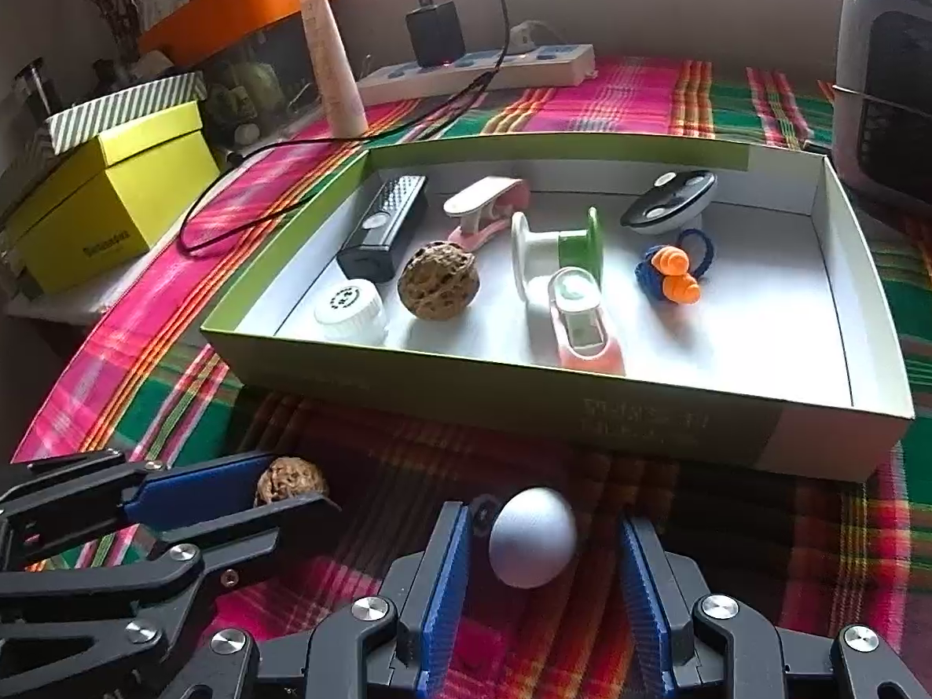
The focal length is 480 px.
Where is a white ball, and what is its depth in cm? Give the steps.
Location: (535, 528)
Edge pixels: (532, 488), (532, 587)
Apparent size = 587 − 488 = 99 px
Physical size ≈ 2.4 cm
Distance from the camera = focal length × physical size / apparent size = 480 × 2.4 / 99 = 11.6 cm
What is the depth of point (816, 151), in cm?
23.7
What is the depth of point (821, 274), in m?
0.174
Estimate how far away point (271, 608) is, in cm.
12.4
